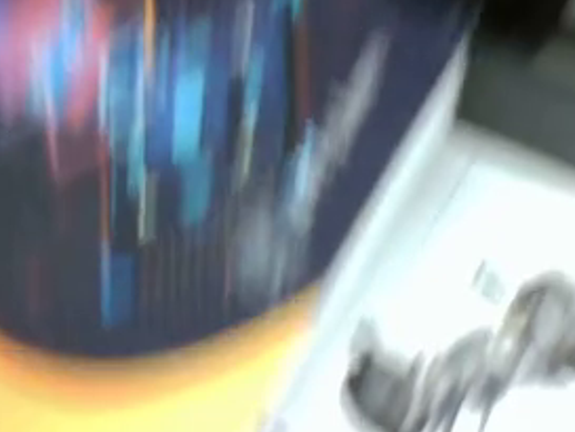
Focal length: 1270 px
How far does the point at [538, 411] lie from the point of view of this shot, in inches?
11.4 in.
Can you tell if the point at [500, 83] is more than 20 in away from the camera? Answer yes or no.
No.
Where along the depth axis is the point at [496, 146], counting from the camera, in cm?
31.5 cm.
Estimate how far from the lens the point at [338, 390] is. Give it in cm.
29.9 cm.
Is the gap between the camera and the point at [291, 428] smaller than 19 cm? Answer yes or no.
No.
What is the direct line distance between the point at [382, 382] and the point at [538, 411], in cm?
3.6 cm.
